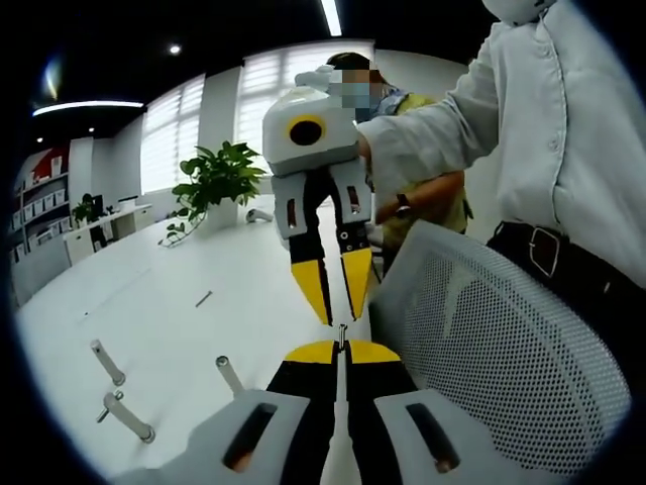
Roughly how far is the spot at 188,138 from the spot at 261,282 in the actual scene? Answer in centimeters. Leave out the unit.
327.1

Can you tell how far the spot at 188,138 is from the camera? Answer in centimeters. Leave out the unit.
228.8

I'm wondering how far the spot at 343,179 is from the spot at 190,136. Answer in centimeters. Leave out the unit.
342.0

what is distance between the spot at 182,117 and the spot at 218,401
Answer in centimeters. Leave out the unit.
375.0

